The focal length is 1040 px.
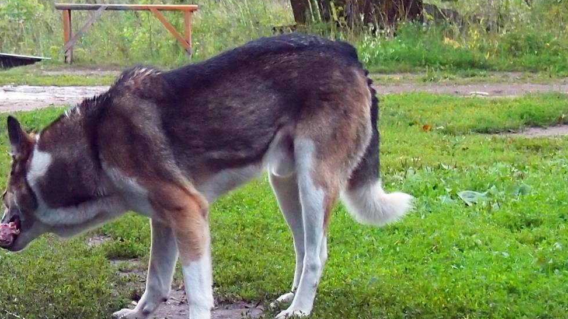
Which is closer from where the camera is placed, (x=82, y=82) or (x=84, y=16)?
(x=82, y=82)

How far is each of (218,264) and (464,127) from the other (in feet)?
17.3

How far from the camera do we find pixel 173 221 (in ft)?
17.8

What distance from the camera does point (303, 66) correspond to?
5.73 m

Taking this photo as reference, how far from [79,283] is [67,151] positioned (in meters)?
0.93

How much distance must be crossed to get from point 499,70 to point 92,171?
1246cm

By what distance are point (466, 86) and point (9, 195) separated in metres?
10.4

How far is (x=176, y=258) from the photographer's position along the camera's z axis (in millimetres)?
5722

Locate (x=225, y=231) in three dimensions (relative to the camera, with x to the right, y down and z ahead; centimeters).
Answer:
(-42, 52, 749)

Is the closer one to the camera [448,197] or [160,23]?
[448,197]

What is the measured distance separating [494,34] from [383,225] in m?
13.0

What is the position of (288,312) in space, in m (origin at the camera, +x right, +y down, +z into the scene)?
(0.02, 0.80, 5.45)

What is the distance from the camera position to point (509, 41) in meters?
18.4

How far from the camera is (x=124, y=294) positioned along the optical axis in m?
6.14

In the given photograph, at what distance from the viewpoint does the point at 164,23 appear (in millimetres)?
19459

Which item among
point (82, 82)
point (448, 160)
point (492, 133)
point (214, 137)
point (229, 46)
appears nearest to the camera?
point (214, 137)

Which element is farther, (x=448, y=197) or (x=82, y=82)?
(x=82, y=82)

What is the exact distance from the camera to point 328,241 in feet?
23.2

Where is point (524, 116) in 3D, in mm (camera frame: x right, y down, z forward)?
(2657, -473, 11866)

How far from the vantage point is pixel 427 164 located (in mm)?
9224

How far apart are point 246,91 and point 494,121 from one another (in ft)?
20.9

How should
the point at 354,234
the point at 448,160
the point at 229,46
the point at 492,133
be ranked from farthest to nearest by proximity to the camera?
the point at 229,46, the point at 492,133, the point at 448,160, the point at 354,234

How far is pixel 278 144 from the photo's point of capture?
573 centimetres
